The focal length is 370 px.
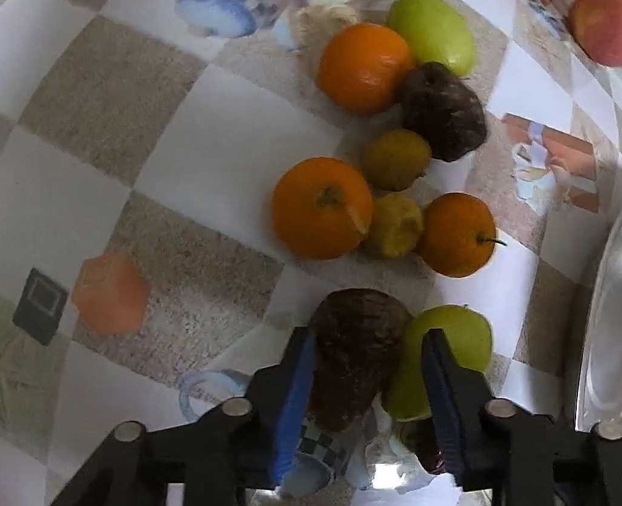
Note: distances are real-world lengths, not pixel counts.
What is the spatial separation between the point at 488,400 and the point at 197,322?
0.326 ft

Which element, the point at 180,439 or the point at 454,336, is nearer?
the point at 180,439

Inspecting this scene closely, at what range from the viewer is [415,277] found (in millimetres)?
157

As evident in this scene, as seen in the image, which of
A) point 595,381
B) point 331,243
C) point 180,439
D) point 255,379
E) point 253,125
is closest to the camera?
point 180,439

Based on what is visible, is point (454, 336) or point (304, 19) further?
point (304, 19)

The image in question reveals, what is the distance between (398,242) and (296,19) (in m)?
0.113

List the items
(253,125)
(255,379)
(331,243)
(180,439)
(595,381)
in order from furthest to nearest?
(595,381) → (253,125) → (331,243) → (255,379) → (180,439)

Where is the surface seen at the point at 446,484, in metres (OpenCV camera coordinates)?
(0.065, 0.121, 0.156)

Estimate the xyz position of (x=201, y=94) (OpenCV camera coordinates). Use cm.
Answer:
(-4.6, -6.2, 13.5)

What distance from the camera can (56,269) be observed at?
115 mm

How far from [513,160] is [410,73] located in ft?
0.319

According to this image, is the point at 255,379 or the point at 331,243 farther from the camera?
the point at 331,243

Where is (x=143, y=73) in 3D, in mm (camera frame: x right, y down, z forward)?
(-71, -72, 128)

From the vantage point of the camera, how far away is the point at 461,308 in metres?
0.134

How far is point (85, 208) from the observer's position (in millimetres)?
120

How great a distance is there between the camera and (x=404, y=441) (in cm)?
15.0

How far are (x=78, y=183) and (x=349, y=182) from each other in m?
0.102

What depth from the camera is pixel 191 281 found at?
13.1 cm

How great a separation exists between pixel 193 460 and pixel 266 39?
157 millimetres

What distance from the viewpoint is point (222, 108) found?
0.137 m

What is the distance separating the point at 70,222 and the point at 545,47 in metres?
0.295

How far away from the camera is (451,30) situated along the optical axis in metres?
0.132

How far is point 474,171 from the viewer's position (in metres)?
0.171
